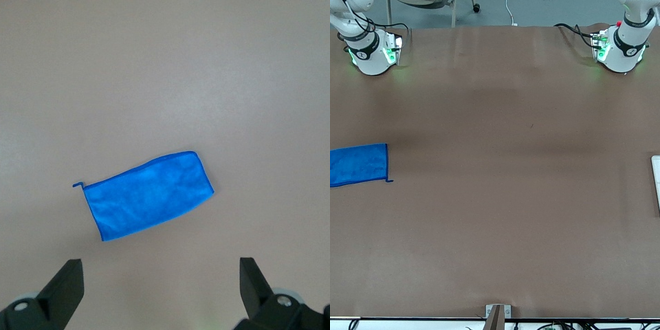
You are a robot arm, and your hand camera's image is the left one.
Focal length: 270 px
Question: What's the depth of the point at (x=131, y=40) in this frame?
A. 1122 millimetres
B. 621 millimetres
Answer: B

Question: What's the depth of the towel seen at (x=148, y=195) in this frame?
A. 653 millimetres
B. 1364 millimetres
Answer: A

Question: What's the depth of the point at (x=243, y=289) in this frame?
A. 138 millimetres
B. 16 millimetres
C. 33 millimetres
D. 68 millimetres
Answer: A

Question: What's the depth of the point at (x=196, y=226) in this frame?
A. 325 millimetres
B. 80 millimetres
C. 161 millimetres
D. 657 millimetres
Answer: D

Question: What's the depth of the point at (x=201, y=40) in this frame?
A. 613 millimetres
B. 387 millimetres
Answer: A

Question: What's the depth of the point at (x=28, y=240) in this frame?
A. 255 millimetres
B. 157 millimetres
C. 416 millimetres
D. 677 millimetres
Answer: D

